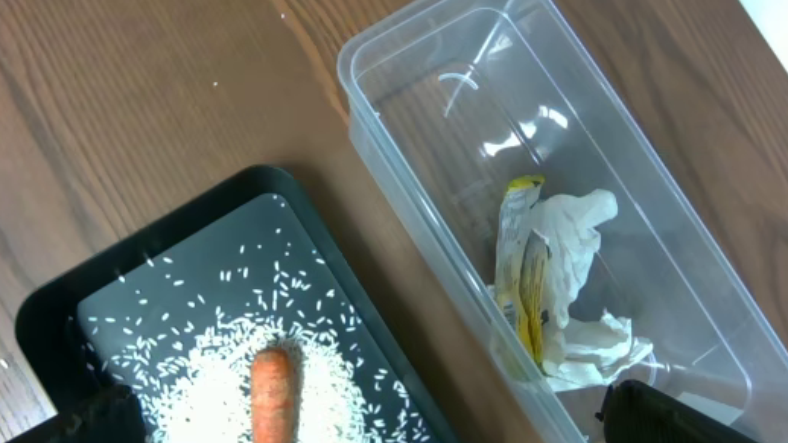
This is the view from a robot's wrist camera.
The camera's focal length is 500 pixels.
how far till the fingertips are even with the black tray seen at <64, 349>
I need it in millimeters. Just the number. 182
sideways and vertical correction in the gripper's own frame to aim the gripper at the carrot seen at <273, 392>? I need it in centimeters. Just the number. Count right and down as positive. -6.0, 15.3
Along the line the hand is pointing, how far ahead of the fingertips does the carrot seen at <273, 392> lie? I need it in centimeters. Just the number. 16.5
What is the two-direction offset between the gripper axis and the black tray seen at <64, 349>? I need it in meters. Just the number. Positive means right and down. -0.197, 0.134
